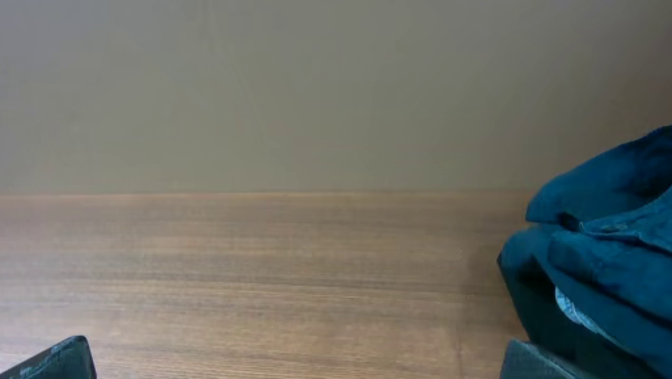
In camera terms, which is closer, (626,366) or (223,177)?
(626,366)

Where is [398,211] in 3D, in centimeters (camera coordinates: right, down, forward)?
(8.2, 3.0, 56.7)

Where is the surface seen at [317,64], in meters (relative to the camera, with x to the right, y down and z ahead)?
(-0.025, -0.161, 0.555)

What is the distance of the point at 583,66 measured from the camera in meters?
0.536

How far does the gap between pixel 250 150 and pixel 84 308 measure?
305 mm

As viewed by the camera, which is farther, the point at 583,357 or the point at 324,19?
the point at 324,19

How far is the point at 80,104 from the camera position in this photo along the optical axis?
0.600 m

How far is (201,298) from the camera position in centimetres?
41.1

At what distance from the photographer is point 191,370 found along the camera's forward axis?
32.7 centimetres

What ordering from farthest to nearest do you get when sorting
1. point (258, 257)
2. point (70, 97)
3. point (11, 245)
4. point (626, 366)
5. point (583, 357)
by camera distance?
point (70, 97), point (11, 245), point (258, 257), point (583, 357), point (626, 366)

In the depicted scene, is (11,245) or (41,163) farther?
(41,163)

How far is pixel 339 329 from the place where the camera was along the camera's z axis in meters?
0.366

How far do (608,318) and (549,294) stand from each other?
0.085 metres

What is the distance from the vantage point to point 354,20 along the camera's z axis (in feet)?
1.730

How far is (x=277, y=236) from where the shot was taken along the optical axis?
52.0 centimetres

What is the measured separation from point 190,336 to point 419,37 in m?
0.425

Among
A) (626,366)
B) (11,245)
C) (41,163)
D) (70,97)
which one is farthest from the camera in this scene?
(41,163)

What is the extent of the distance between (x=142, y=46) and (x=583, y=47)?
21.79 inches

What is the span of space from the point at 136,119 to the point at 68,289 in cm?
27.2

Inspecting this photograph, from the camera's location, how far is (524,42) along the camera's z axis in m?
0.528

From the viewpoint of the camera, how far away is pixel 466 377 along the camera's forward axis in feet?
1.043

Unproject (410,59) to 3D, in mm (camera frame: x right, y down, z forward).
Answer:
(92, -162, 545)

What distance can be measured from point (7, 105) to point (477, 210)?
699 mm
